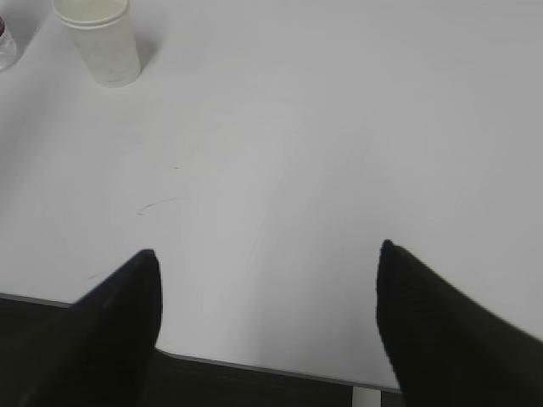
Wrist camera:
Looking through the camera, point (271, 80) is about 47.0 cm away.
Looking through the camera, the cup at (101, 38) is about 39.7 cm away.
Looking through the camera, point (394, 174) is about 40.1 cm away.
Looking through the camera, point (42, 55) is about 48.8 cm away.
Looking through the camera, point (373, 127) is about 43.3 cm away.
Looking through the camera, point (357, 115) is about 44.2 cm away.
